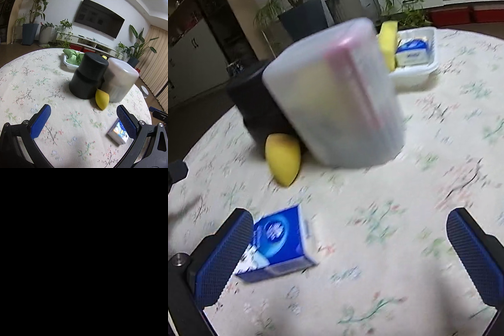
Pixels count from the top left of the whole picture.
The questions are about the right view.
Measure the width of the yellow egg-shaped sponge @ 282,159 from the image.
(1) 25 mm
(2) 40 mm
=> 2
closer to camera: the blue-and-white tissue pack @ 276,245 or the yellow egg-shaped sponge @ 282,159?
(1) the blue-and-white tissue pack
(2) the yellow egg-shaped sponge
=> 1
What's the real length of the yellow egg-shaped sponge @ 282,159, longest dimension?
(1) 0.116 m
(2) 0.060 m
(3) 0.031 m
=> 2
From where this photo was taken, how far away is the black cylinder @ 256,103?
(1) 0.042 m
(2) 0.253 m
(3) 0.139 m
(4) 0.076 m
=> 2
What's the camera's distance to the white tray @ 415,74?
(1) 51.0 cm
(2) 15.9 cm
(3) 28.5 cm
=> 3
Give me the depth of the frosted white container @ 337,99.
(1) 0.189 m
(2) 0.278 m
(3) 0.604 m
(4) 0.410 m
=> 1
